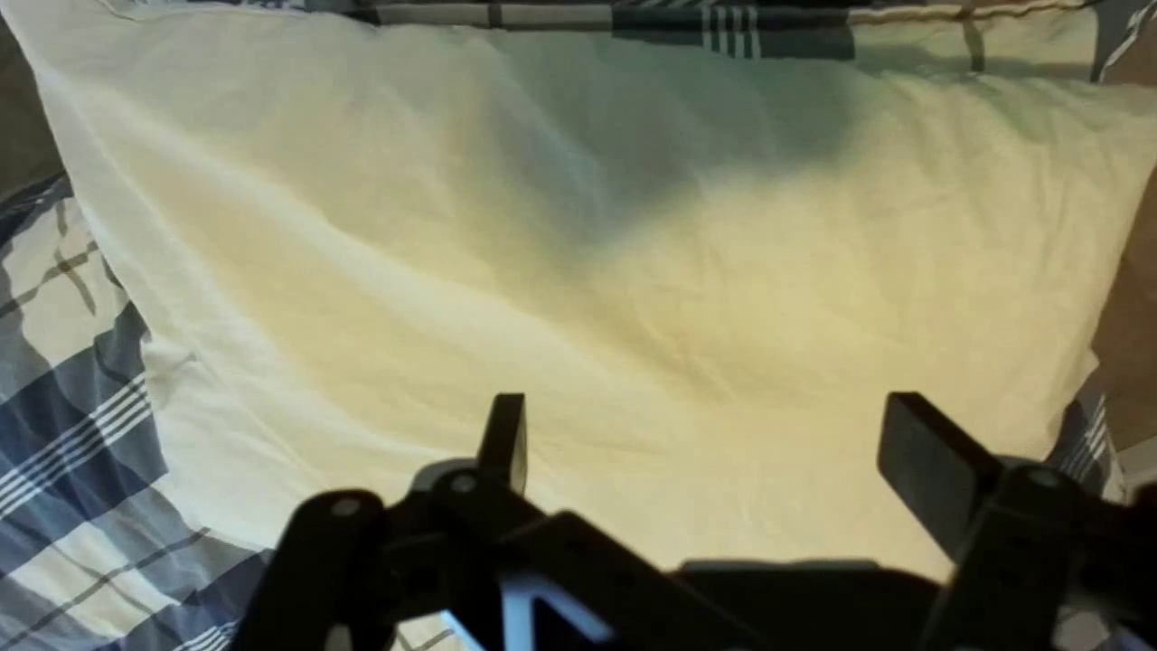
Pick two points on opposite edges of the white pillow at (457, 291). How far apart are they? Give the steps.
True span ≈ 56.7 cm
Edges: (114, 268), (1090, 334)
Span in the image = √((1090 - 114)² + (334 - 268)²) = 978 px
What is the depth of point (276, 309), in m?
0.374
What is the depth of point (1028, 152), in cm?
34.3
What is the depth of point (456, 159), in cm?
33.6
